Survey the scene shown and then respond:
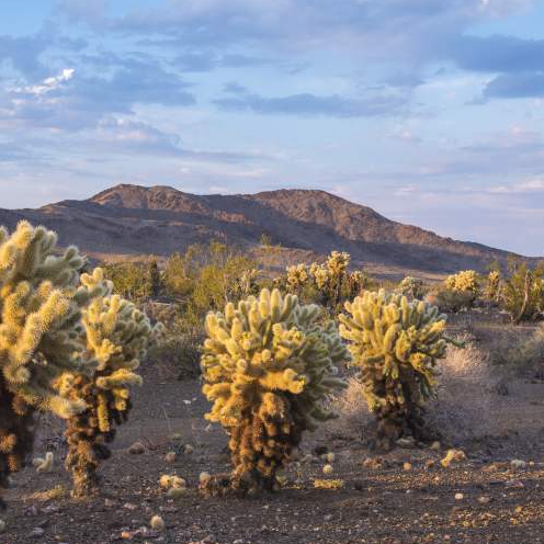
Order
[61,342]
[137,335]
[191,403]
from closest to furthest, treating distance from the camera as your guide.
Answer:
1. [61,342]
2. [137,335]
3. [191,403]

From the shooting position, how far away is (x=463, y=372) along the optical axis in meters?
13.1

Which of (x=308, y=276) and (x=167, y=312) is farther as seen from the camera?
(x=308, y=276)

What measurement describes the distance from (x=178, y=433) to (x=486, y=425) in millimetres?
4667

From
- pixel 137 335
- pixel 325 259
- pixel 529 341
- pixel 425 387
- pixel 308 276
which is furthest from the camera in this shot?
pixel 325 259

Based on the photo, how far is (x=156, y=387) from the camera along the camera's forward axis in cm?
1707

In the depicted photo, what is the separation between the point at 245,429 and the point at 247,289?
16166 mm

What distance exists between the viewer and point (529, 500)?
8.30 m

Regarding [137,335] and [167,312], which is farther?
[167,312]

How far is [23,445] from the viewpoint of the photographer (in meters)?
6.48

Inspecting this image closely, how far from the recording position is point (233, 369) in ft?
28.2

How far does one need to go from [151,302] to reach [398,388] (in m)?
15.7

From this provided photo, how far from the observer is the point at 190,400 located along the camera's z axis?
15.9 meters

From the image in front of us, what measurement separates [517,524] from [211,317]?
3756mm

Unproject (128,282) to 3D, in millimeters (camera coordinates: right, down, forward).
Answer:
(-4655, 341, 26041)

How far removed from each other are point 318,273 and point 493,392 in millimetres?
14999

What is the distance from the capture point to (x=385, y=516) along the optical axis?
7.76m

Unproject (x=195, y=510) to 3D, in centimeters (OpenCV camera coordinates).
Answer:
(-75, 232, 791)

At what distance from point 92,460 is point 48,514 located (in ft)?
2.57

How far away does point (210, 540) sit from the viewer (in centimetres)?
693

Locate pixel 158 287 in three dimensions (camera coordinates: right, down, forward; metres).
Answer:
(-4.51, 0.63, 31.88)

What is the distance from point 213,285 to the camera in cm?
2389
